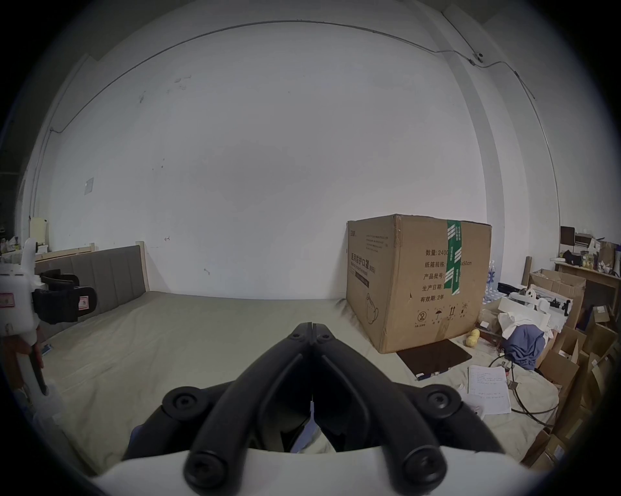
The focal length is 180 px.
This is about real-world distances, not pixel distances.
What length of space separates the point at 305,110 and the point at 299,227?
2.700 ft

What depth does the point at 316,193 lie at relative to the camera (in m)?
1.100

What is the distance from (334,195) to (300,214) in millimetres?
240

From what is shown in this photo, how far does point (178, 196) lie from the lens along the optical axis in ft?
3.391

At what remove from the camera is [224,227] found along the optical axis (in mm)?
1083

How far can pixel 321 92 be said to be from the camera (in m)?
1.017

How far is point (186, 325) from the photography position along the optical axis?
678 mm

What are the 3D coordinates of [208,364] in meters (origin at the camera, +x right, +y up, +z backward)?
(-0.335, -0.381, -0.468)

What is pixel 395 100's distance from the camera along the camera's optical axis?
3.410 feet

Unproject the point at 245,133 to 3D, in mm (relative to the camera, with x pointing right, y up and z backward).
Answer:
(-427, 768, -1024)

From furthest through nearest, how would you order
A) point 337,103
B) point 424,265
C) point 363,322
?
point 337,103 > point 363,322 > point 424,265

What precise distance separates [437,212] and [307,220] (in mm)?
970

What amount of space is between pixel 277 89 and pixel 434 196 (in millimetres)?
1399

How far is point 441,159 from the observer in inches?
43.46

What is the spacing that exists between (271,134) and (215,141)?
1.291 ft

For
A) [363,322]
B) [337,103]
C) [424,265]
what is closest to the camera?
[424,265]

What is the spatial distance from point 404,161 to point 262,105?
1078mm

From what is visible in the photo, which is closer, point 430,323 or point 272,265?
point 430,323

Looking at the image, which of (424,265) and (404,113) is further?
(404,113)

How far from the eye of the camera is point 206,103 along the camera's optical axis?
963 mm

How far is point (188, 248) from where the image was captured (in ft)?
3.533

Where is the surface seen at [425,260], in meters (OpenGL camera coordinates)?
(0.381, -0.040, -0.534)

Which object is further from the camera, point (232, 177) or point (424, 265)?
point (232, 177)
